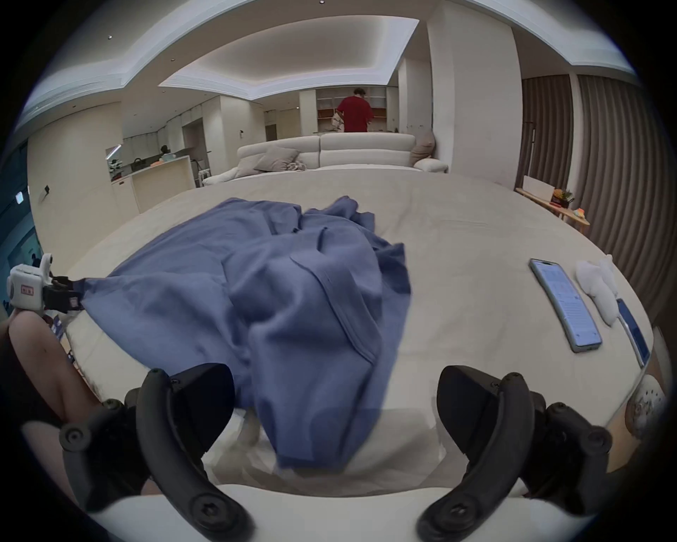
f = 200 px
* **depth reading for pixel column 373, row 124:** 15 ft.
* **camera-nearest of pixel column 440, row 197 and pixel column 313, row 110:** Pixel column 440, row 197.
* **pixel column 400, row 365 vs pixel column 447, row 139 nearer:** Pixel column 400, row 365.
* **closer one (pixel column 488, row 161, pixel column 498, row 273):** Pixel column 498, row 273.
